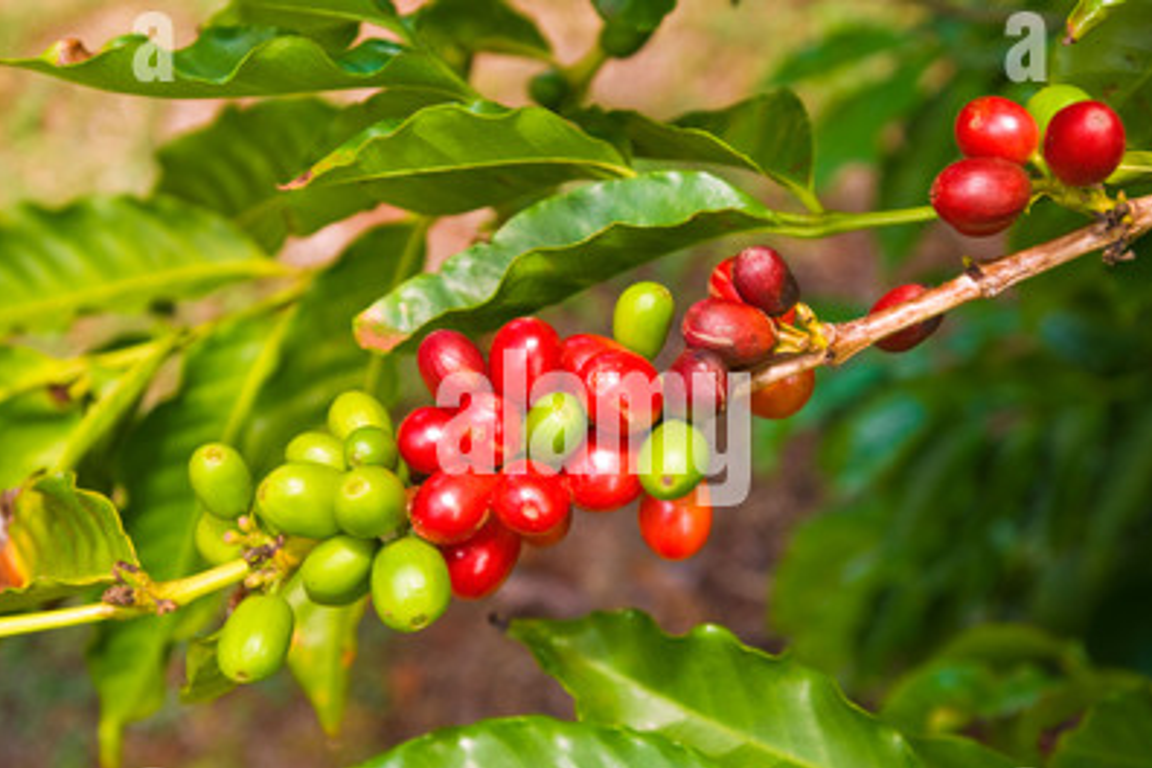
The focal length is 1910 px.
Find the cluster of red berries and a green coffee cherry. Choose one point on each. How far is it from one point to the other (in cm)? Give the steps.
Cluster of red berries: at (545, 446), depth ≈ 29.8 cm
Green coffee cherry: at (408, 583), depth ≈ 29.3 cm
Offset across the image ≈ 3.0 cm
Depth offset = 29.8 − 29.3 = 0.5 cm
Distance = √(offset across the image² + depth offset²) = √(3.0² + 0.5²) = 3.0 cm
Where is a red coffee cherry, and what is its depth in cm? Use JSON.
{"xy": [981, 196], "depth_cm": 29.4}
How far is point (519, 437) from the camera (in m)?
0.307
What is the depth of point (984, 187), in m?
0.294
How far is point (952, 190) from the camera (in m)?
0.295
